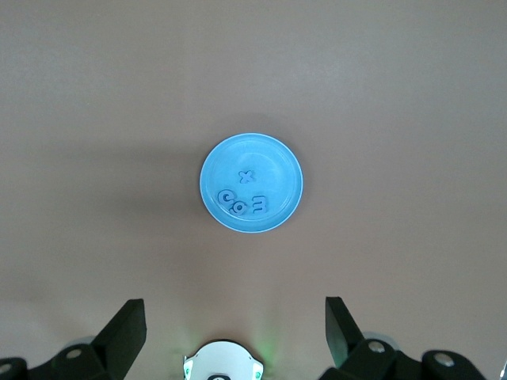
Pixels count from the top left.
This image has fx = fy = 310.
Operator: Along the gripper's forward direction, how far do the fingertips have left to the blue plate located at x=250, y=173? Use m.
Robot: Looks like 0.442 m.
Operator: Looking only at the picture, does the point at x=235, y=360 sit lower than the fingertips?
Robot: Yes.
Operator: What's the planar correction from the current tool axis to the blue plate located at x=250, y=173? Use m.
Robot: The gripper should go 0.006 m to the right and 0.043 m up.
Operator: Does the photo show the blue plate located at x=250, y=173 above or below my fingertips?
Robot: The blue plate located at x=250, y=173 appears above the fingertips in the photo.
